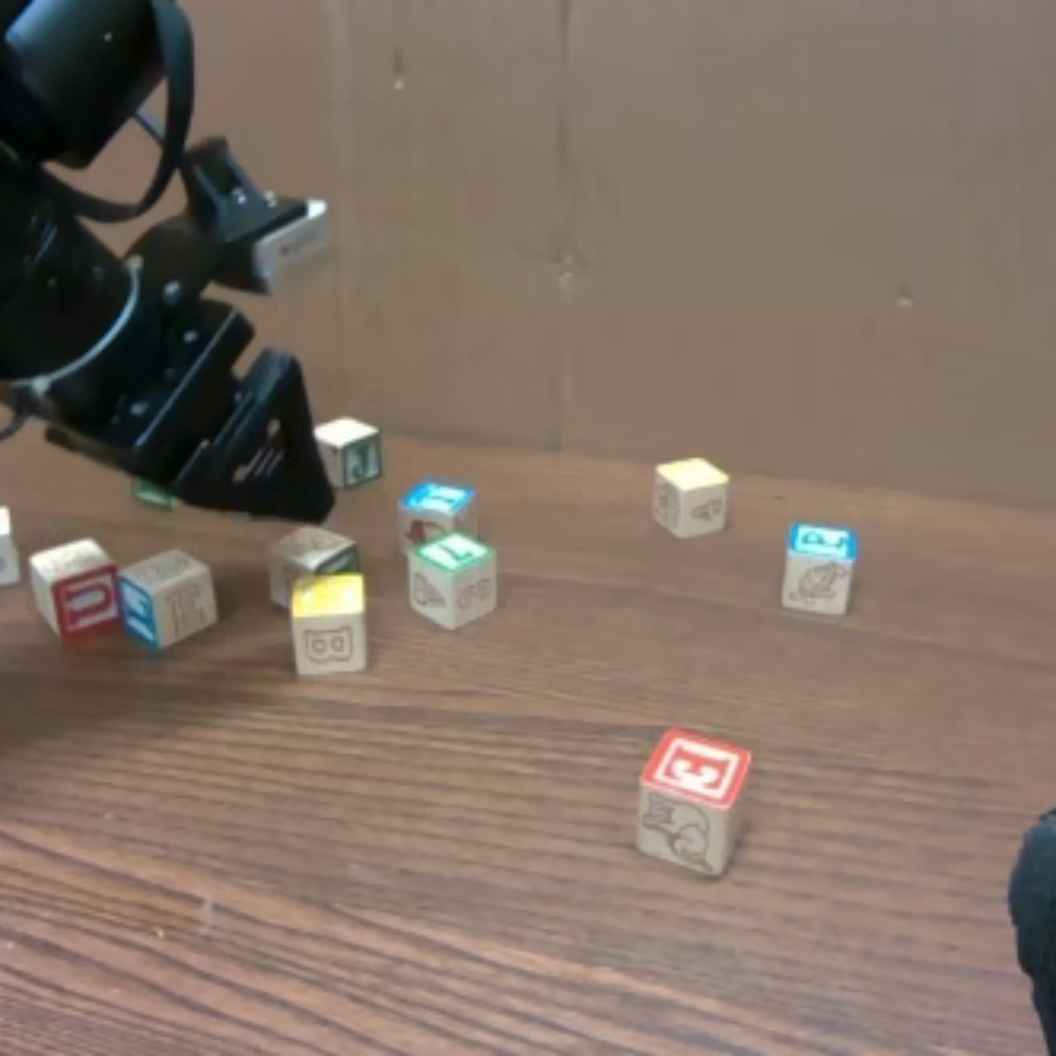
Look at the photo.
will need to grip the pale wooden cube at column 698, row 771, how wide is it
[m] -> 0.031 m
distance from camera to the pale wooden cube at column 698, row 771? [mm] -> 335 mm
